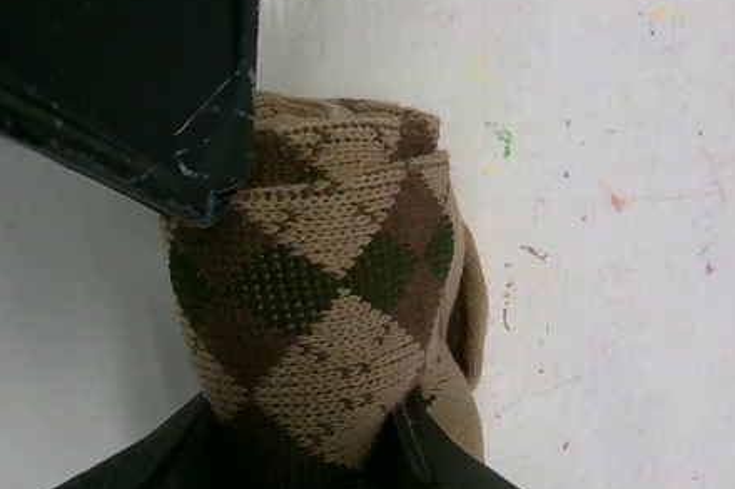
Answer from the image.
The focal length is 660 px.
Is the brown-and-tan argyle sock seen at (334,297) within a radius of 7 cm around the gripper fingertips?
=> yes
